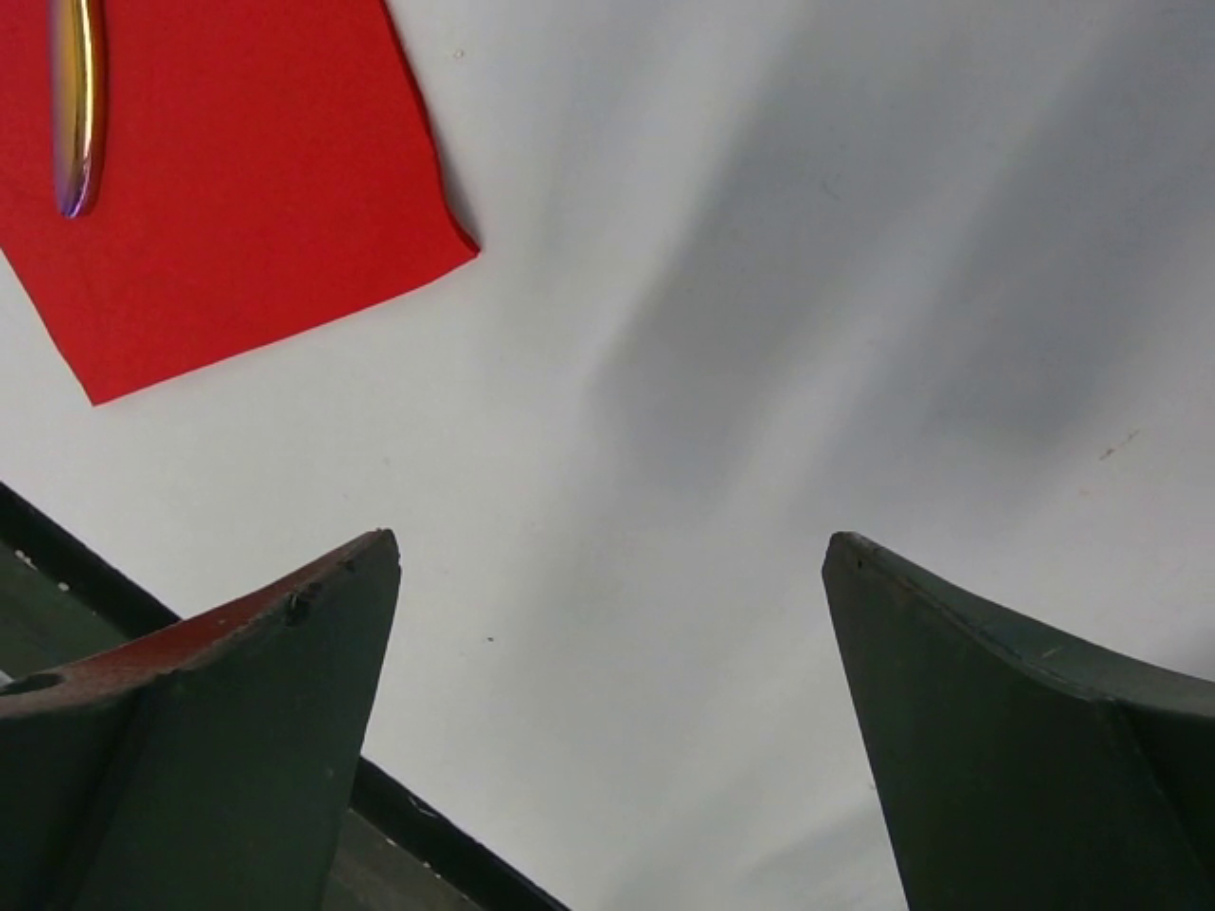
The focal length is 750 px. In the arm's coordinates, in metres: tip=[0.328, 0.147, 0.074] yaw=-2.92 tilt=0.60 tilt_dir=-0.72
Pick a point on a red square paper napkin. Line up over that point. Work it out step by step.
Red square paper napkin: at (272, 204)
Where the gripper would land: (696, 439)
Error right in the image ≈ -0.130 m
Error up in the image ≈ 0.058 m
Image right, in the arm's axes = (cos(yaw), sin(yaw)) = (cos(-2.92), sin(-2.92)) = (-0.976, -0.220)
Image up, in the arm's axes = (-sin(yaw), cos(yaw)) = (0.220, -0.976)
Move = error right × image right + error up × image up = -0.130 × (-0.976, -0.220) + 0.058 × (0.220, -0.976) = (0.140, -0.028) m
New position = tip + move = (0.328, 0.147) + (0.140, -0.028) = (0.468, 0.119) m
Distance to move = √(0.140² + (-0.028)²) = 0.143 m
Lined up to begin with (within 0.02 m)? 0.143 ≥ 0.02, so no
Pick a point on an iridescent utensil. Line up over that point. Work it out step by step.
Iridescent utensil: at (78, 38)
Where the gripper would land: (696, 439)
Error right in the image ≈ -0.190 m
Error up in the image ≈ 0.103 m
Image right, in the arm's axes = (cos(yaw), sin(yaw)) = (cos(-2.92), sin(-2.92)) = (-0.976, -0.220)
Image up, in the arm's axes = (-sin(yaw), cos(yaw)) = (0.220, -0.976)
Move = error right × image right + error up × image up = -0.190 × (-0.976, -0.220) + 0.103 × (0.220, -0.976) = (0.208, -0.059) m
New position = tip + move = (0.328, 0.147) + (0.208, -0.059) = (0.536, 0.088) m
Distance to move = √(0.208² + (-0.059)²) = 0.216 m
Lined up to begin with (within 0.02 m)? 0.216 ≥ 0.02, so no
